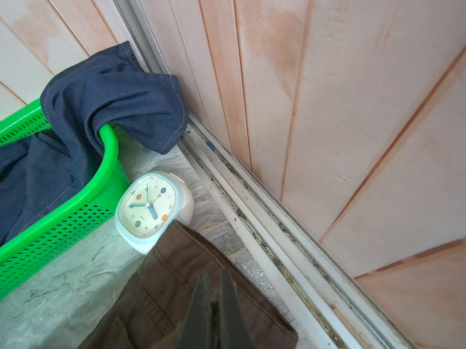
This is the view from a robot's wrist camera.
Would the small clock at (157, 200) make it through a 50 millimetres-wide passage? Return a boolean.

False

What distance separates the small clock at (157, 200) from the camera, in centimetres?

26.2 centimetres

